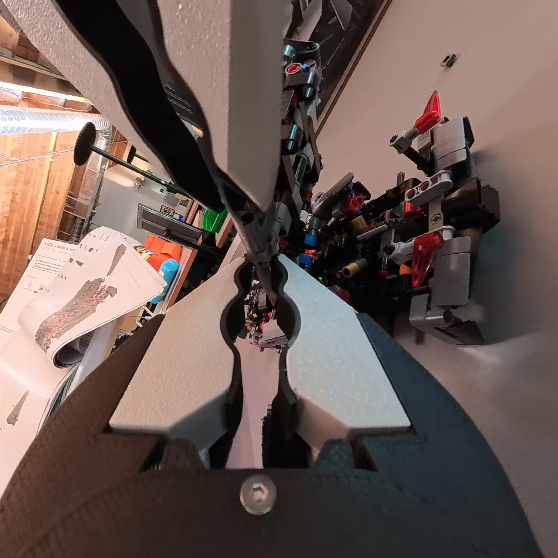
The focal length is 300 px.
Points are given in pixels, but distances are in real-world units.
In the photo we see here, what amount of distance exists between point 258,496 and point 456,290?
0.372 ft

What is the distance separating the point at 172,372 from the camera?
2.88 inches

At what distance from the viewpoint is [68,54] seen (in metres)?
0.07

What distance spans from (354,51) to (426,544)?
53.4cm

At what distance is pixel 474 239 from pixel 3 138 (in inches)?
212.43

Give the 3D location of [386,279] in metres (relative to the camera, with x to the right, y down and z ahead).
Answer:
(0.062, 0.001, 0.181)

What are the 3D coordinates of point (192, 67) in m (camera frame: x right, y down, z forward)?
(-0.019, -0.045, 0.064)

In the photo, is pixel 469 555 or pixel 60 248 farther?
pixel 60 248

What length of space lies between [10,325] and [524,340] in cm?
77.4

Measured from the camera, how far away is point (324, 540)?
0.04m

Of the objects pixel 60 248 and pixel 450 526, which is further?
pixel 60 248

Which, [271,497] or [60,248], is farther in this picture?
[60,248]

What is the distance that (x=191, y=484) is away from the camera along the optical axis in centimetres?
4.8

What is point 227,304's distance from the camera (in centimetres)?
9.8

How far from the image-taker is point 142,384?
0.227 feet

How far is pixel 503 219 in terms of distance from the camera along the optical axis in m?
0.15

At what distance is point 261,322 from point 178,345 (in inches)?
8.06

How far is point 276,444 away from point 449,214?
17.5cm

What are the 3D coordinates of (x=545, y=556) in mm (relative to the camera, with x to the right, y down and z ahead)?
(85, 89, 98)

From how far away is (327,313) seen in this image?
0.316 ft

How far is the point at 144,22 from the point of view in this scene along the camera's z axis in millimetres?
81
